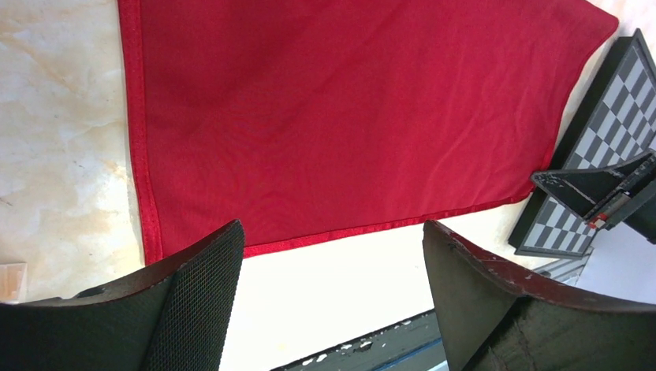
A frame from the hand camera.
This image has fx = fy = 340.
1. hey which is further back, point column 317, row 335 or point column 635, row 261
point column 635, row 261
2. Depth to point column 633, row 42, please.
41.2cm
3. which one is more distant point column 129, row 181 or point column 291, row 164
point column 291, row 164
